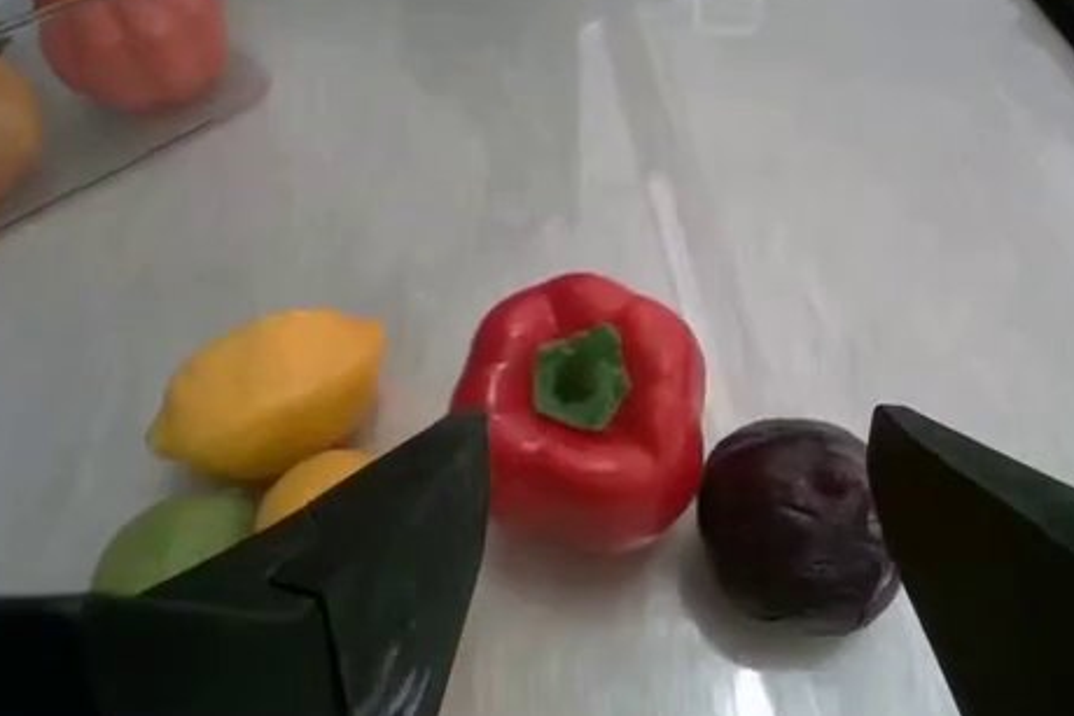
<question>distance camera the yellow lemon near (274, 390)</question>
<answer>The depth is 23.4 cm.</answer>
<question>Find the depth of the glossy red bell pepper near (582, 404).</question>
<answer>I'd estimate 20.5 cm.</answer>
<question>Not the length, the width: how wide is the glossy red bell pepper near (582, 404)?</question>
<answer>That'd be about 6.7 cm.</answer>
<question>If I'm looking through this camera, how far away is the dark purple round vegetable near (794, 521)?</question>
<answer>About 20.8 cm.</answer>
